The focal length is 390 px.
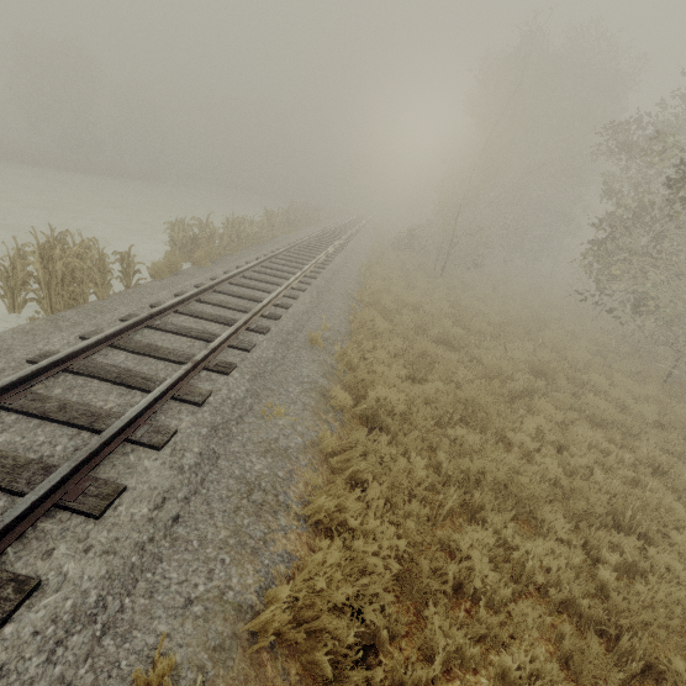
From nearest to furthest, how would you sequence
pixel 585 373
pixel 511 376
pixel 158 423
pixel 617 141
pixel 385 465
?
pixel 158 423 → pixel 385 465 → pixel 511 376 → pixel 585 373 → pixel 617 141

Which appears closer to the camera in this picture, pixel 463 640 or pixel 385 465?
pixel 463 640

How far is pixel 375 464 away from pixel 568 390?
6844mm

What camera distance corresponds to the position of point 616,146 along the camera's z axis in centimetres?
1432

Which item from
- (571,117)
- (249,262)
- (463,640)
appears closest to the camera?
(463,640)

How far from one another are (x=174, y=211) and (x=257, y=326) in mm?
25418

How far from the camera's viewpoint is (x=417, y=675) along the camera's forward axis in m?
3.16

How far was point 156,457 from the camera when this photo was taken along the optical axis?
4.16m

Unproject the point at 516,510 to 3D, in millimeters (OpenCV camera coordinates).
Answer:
(2323, 2246, 5428)

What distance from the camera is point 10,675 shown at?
230cm

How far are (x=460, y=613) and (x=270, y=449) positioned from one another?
8.60 feet

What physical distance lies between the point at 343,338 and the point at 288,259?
7115mm

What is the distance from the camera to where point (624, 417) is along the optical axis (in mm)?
8249

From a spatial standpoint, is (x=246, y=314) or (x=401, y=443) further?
(x=246, y=314)

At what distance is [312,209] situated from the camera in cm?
3440

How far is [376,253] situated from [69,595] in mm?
24893

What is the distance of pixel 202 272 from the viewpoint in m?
12.0

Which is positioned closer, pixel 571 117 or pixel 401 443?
pixel 401 443

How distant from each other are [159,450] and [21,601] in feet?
5.74

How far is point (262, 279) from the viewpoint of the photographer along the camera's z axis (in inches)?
465
